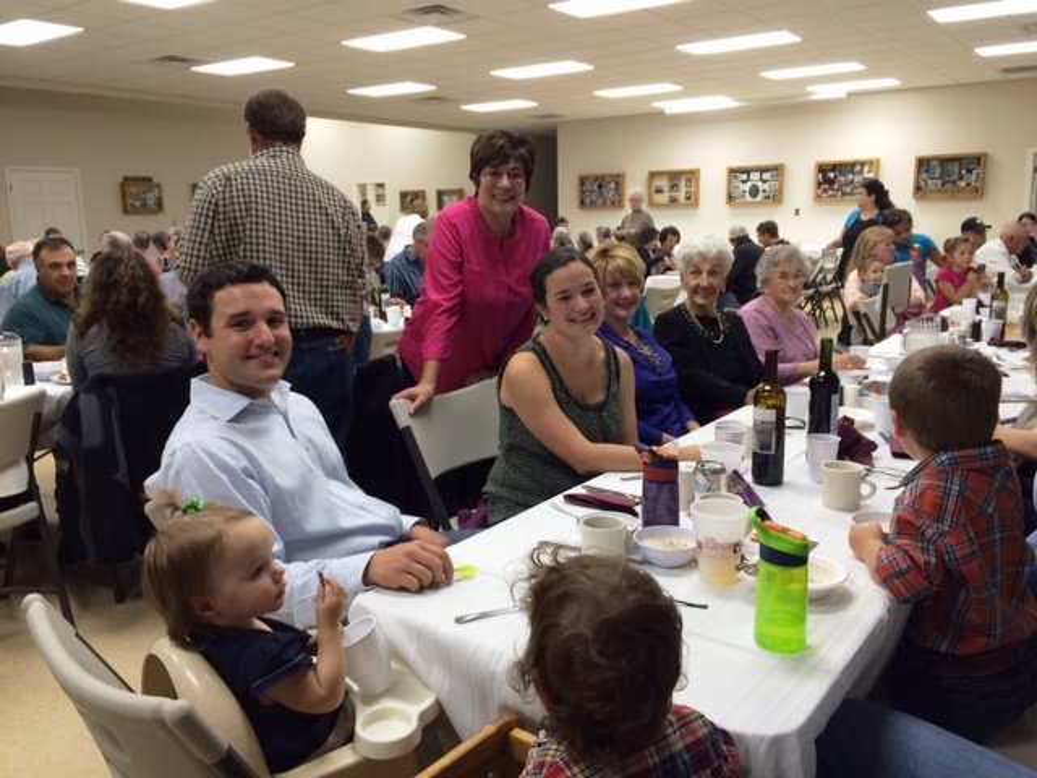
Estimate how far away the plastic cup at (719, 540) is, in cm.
140.9
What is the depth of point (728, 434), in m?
2.146
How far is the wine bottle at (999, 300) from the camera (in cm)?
414.5
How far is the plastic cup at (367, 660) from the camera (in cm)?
129.0
